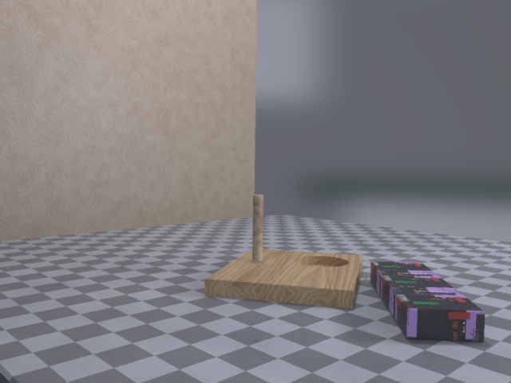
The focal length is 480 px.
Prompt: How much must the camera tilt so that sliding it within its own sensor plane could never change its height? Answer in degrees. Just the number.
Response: 86

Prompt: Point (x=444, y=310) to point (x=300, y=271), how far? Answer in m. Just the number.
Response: 0.15

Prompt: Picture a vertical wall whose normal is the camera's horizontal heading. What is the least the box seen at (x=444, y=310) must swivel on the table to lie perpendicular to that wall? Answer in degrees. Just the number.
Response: 4

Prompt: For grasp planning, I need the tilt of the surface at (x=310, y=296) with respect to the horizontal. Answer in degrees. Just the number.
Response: 90

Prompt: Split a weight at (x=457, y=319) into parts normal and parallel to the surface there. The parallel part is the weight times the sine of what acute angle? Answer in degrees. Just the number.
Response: 90

